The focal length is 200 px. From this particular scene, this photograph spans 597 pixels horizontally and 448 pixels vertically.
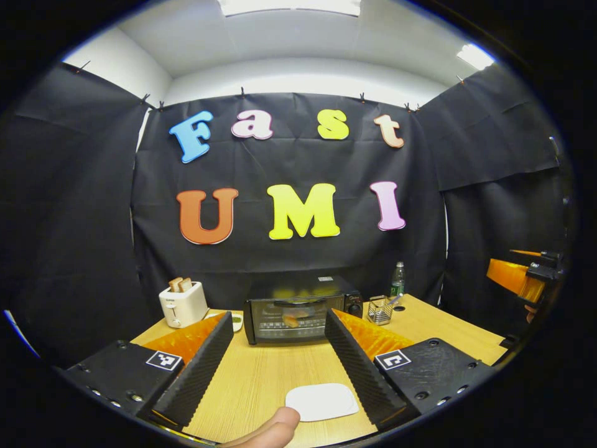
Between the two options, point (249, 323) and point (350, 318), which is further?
point (249, 323)

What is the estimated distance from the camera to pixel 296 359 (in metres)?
0.401

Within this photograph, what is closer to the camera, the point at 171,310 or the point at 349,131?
the point at 171,310

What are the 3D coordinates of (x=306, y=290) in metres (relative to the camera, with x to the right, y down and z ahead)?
(0.025, 0.215, 0.535)

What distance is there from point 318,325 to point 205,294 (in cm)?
57.9

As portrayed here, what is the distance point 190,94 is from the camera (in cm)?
90.9

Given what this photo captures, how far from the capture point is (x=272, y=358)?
0.409m

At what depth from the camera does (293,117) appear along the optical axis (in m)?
0.964

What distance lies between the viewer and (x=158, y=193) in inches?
30.94

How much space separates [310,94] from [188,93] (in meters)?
0.816

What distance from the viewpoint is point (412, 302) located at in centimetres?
66.7

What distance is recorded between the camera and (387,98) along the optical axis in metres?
1.099

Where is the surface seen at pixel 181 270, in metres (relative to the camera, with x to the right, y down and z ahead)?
(-0.543, 0.248, 0.786)

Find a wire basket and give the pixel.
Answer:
(380, 310)

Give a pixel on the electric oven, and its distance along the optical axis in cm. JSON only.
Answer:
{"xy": [300, 309], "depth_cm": 47.6}

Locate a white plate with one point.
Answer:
(321, 401)

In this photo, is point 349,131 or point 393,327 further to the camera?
point 349,131

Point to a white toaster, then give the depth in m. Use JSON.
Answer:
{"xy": [183, 303], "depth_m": 0.510}

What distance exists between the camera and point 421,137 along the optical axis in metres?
0.989

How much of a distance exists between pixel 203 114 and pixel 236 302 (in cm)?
117.0

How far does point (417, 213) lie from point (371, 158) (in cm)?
41.4
